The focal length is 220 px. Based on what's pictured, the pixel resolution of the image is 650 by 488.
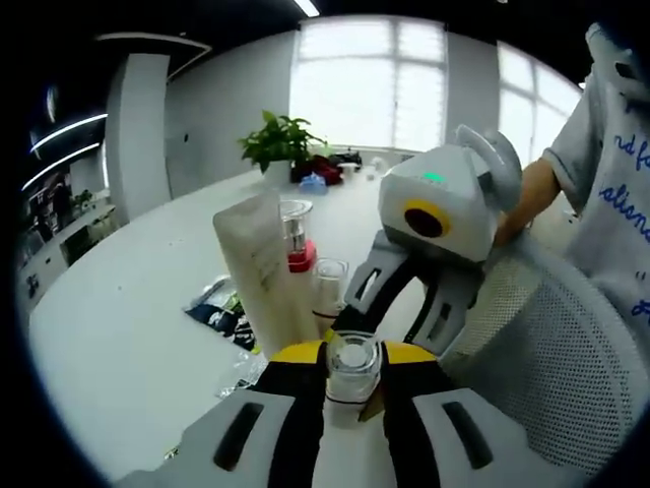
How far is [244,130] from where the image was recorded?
2.070m

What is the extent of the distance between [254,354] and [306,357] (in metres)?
0.165

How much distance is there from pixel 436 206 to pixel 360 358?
8.7cm

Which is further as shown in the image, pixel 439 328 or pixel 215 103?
pixel 215 103

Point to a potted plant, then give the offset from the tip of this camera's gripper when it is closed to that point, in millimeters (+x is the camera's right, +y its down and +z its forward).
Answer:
(282, 157), offset (-275, -457, 723)

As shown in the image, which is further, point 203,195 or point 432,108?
point 432,108

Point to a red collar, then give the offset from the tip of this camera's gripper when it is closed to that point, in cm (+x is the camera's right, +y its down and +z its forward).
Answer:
[300,249], offset (-3.4, -5.1, 4.2)

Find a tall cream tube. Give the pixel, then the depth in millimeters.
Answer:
[267, 277], 118 millimeters

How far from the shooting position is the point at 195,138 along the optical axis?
6.859 ft

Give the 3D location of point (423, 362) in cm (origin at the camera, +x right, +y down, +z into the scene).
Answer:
(3.4, 5.0, 8.2)

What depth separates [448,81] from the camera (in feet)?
5.207

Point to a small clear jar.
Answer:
(328, 290)

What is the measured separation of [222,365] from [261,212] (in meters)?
0.198

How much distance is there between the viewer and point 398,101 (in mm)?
1830

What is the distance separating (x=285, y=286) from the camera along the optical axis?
140 mm

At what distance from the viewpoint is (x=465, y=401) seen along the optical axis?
0.050 meters

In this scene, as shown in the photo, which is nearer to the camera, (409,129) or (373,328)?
(373,328)

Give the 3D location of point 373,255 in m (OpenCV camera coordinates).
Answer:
(0.020, 0.004, 0.162)

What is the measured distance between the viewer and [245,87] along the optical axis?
5.925ft

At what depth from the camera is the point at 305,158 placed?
37.78 inches

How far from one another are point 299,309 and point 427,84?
8.310 feet
